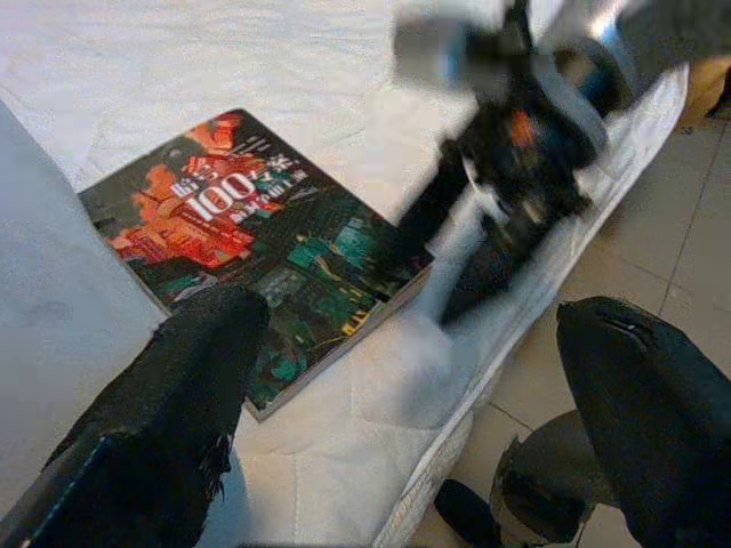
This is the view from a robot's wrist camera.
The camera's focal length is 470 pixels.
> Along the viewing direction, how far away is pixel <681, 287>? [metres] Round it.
1.11
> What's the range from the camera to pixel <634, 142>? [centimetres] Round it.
56
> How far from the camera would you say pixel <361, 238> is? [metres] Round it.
0.31
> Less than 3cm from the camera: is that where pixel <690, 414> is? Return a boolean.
false
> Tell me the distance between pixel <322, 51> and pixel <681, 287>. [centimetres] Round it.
104
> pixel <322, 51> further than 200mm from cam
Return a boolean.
true
